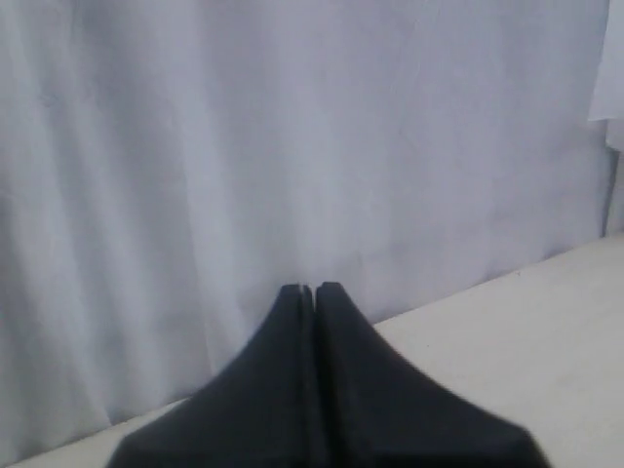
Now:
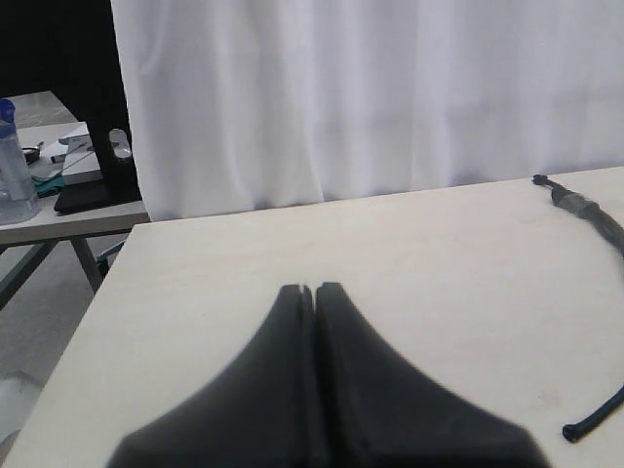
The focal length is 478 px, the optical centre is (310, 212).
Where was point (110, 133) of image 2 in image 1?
out of view
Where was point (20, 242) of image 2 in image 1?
out of view
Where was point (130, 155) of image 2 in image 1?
out of view
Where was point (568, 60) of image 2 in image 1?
[340, 239]
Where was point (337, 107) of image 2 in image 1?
[117, 327]
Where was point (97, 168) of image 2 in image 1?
out of view
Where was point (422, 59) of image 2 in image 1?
[204, 264]
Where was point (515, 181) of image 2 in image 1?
hidden
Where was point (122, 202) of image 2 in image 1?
out of view
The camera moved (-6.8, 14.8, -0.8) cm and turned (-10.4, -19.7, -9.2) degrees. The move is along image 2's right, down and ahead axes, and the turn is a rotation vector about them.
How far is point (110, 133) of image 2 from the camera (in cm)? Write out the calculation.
Same point in image 1: out of view, so can't triangulate
Depth by eye ≈ 82.8 cm
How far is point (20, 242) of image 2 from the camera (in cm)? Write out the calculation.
Same point in image 1: out of view, so can't triangulate
Depth by eye ≈ 75.3 cm
